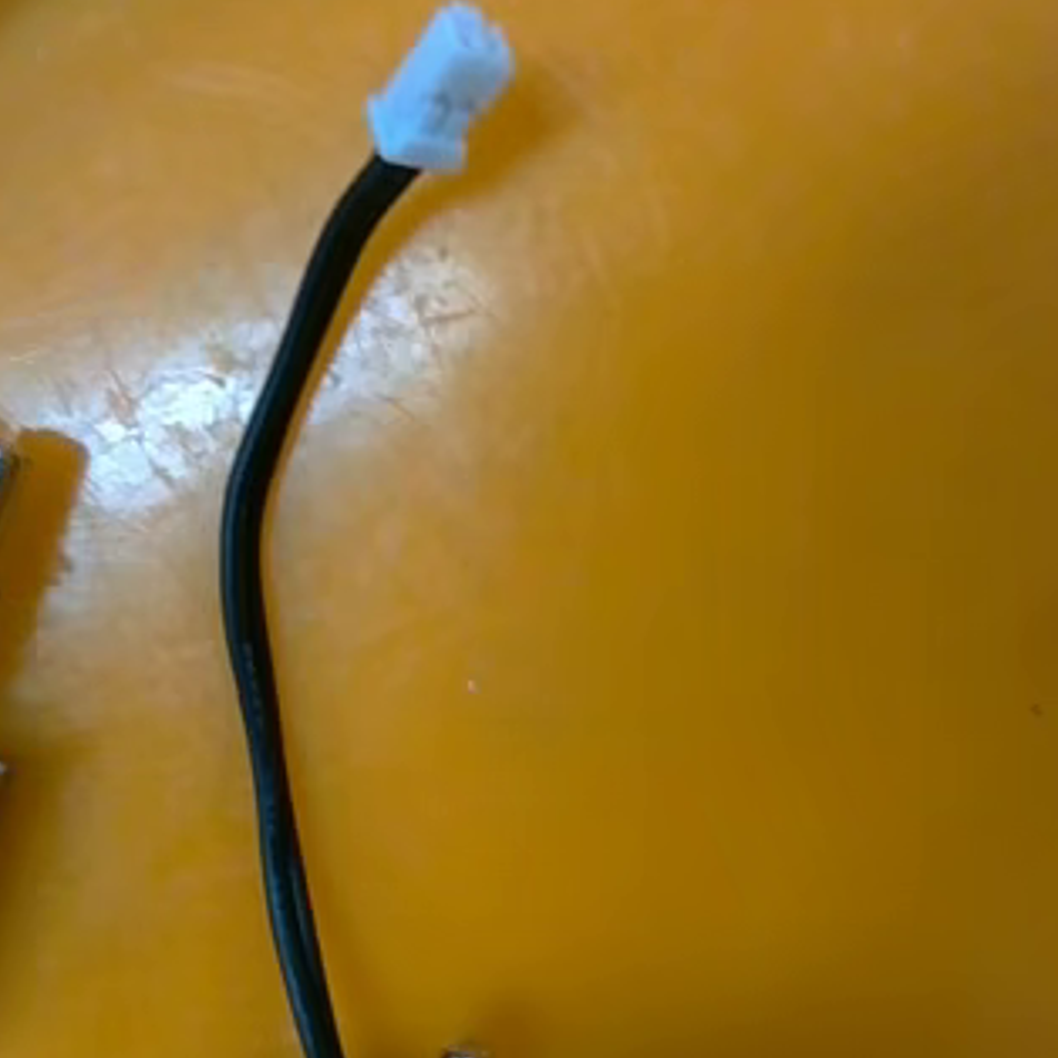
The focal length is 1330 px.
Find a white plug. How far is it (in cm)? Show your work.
Position in the image: (456, 69)
Opposite edges: (394, 162), (496, 28)
Size in the image = sqrt((496 - 394)**2 + (162 - 28)**2) = 168 px
Actual size ~ 1.0 cm
Depth = focal length * actual size / size in the image = 1330 * 1.0 / 168 = 7.9 cm
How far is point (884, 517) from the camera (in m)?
0.092
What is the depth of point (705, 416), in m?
0.092
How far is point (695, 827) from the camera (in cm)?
9.8
